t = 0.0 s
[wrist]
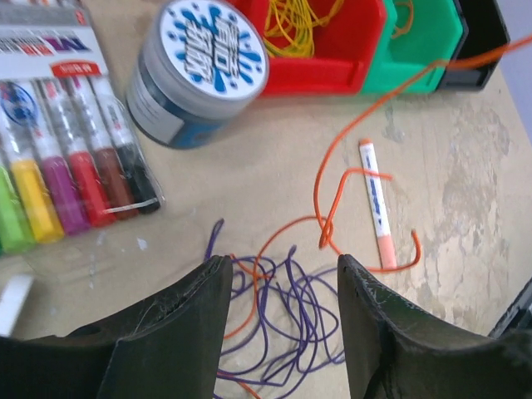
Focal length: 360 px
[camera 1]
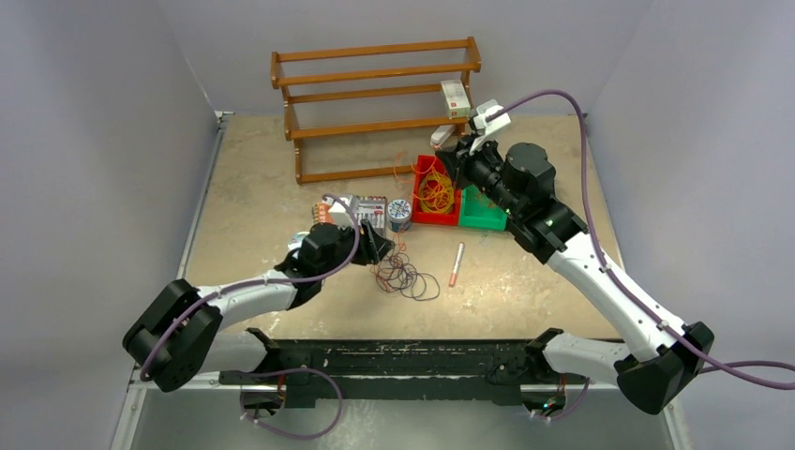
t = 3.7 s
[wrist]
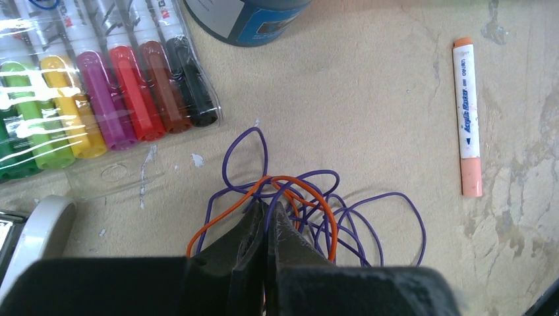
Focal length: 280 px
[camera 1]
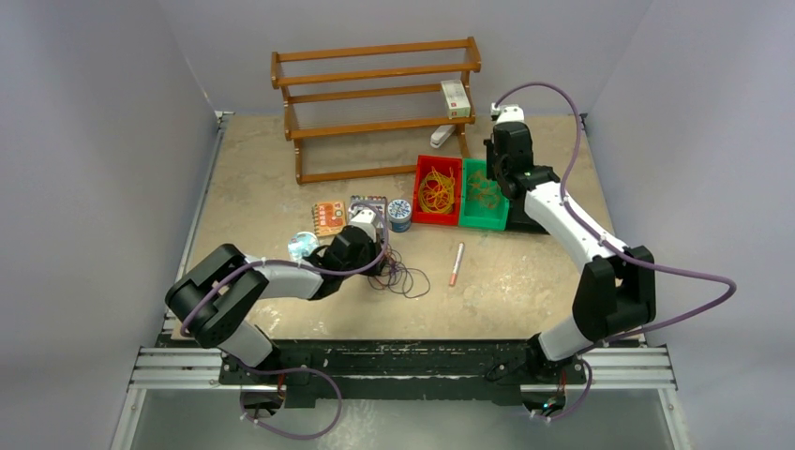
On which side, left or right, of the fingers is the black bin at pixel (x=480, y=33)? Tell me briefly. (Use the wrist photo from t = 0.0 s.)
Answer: Looks like right.
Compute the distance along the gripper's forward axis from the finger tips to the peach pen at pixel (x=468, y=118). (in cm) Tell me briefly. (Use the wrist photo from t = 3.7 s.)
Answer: Roughly 8.7 cm.
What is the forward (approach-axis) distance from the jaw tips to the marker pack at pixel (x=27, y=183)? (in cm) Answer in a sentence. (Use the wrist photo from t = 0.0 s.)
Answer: It's 4.2 cm.
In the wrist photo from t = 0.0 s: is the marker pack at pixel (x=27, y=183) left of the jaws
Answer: Yes.
